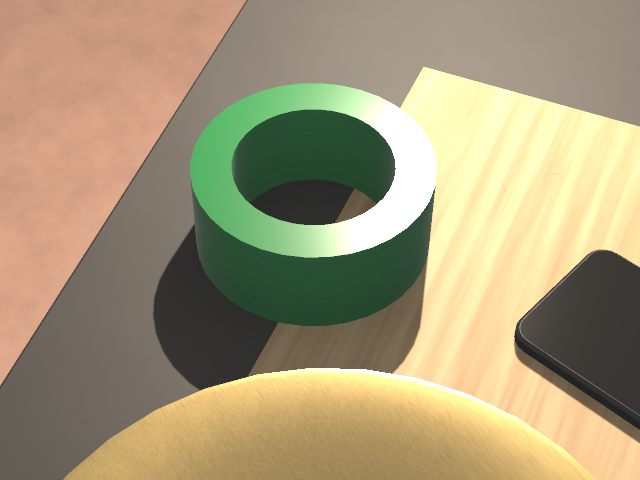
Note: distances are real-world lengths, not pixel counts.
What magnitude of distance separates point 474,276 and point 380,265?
6.1 centimetres

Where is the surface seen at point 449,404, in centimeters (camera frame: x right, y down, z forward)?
(5.5, 7.0, 55.9)

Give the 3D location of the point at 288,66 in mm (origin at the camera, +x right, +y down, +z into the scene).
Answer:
(-17, -96, 729)

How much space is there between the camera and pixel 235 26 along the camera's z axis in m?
0.752

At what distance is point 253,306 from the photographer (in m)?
0.606

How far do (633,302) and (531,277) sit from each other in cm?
4.9

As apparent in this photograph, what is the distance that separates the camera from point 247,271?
1.934 ft

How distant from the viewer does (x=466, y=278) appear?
0.626 meters

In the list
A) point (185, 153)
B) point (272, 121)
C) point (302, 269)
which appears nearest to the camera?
point (302, 269)

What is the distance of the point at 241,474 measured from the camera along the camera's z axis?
1.781ft

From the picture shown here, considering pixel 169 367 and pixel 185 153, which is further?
pixel 185 153

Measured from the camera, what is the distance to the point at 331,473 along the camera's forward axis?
545 mm

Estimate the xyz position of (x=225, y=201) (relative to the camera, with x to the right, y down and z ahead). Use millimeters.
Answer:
(-43, -17, 592)

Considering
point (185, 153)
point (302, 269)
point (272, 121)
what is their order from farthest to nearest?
point (185, 153) > point (272, 121) > point (302, 269)

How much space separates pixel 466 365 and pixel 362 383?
0.178ft

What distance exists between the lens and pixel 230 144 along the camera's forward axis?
617mm

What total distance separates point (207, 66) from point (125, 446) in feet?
0.851

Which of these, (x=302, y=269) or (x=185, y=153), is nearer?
(x=302, y=269)

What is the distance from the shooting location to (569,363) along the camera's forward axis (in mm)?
582

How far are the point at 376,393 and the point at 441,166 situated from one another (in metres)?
0.158

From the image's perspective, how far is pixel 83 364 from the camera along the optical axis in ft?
1.938

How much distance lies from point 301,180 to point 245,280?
92mm

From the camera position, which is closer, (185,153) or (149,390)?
(149,390)
